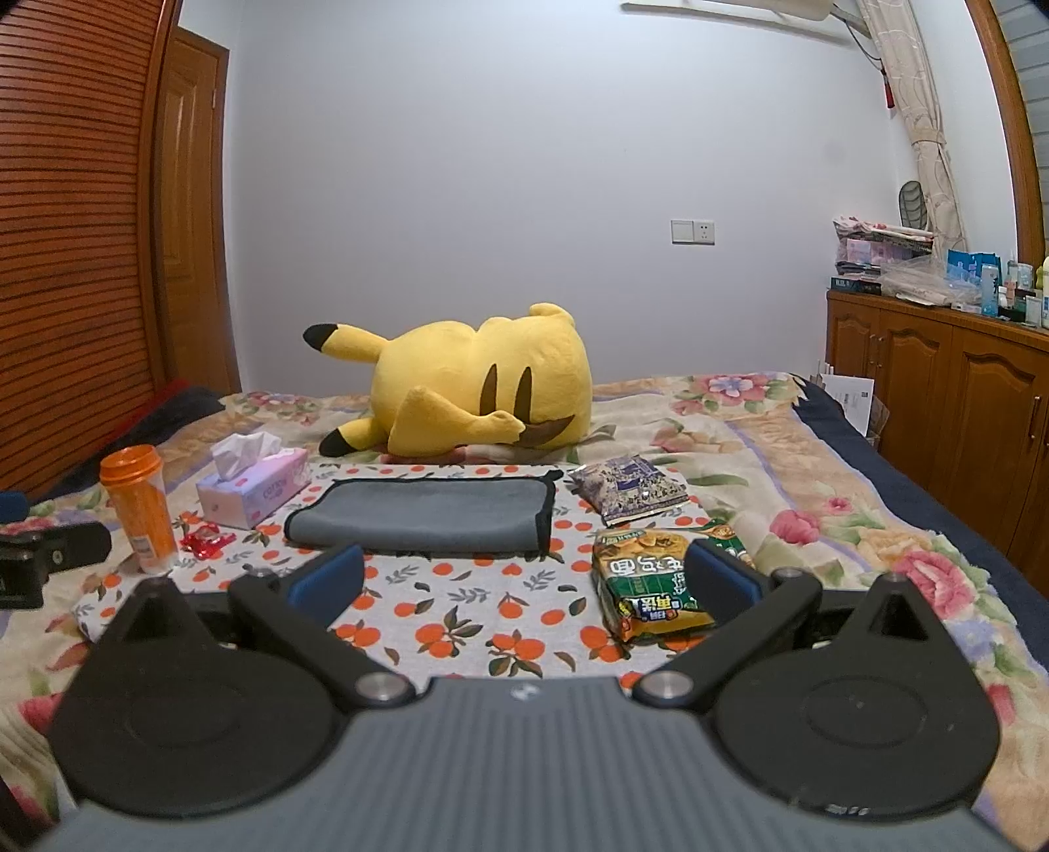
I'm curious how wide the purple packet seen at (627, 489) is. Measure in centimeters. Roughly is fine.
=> 11 centimeters, roughly.
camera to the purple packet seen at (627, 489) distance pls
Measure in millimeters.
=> It's about 562 millimeters away.
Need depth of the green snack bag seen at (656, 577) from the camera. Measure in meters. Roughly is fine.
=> That's 0.37 meters.
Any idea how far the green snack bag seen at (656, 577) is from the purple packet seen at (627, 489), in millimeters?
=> I'd say 199 millimeters.
